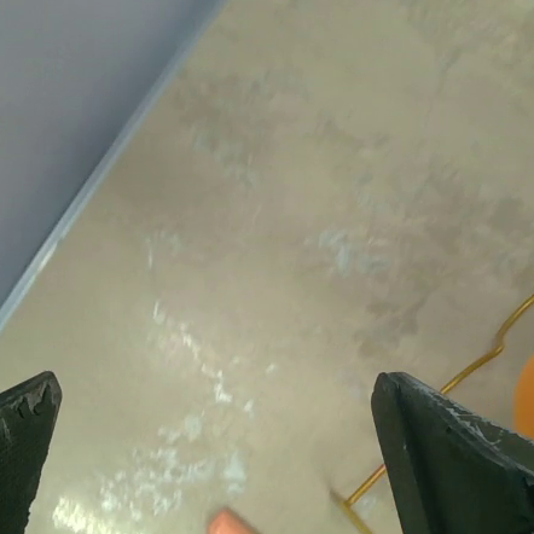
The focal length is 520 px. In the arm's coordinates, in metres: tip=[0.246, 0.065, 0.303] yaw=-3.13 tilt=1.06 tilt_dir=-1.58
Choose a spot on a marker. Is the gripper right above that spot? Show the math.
Marker: pixel (230, 532)
Spot straight below the gripper: (230, 406)
Error right in the picture ≈ 0.000 m
Error up in the picture ≈ -0.096 m
Picture right, in the arm's axes = (cos(yaw), sin(yaw)) = (cos(-3.13), sin(-3.13)) = (-1.000, -0.012)
Picture up, in the arm's axes = (-sin(yaw), cos(yaw)) = (0.012, -1.000)
Move = error right · picture right + error up · picture up = 0.000 · (-1.000, -0.012) + (-0.096) · (0.012, -1.000) = (-0.001, 0.096) m
Goal = tip + move = (0.246, 0.065) + (-0.001, 0.096) = (0.245, 0.161) m
Distance to move = √((-0.001)² + 0.096²) = 0.096 m
Lined up (within 0.02 m)? 0.096 ≥ 0.02, so no
